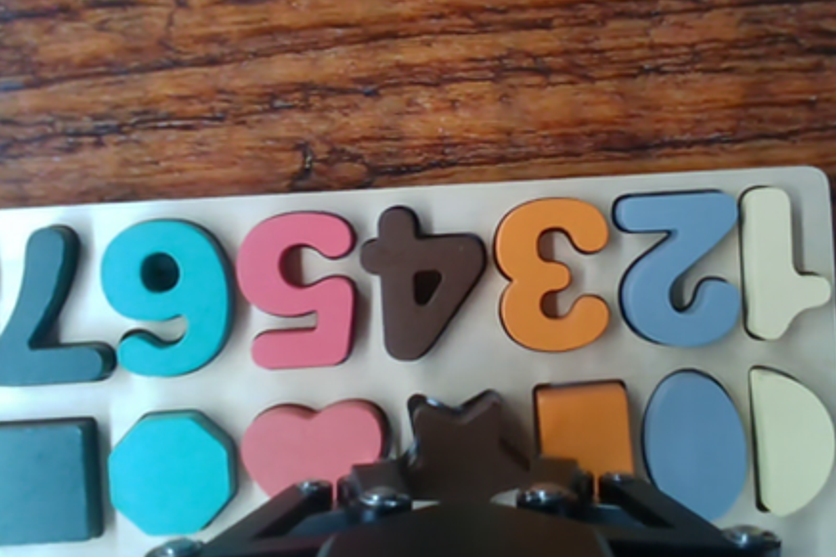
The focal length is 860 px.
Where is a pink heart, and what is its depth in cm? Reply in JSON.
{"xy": [303, 443], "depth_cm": 24.5}
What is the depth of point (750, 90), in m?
0.273
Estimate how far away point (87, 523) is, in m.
0.244
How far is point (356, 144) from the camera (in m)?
0.265
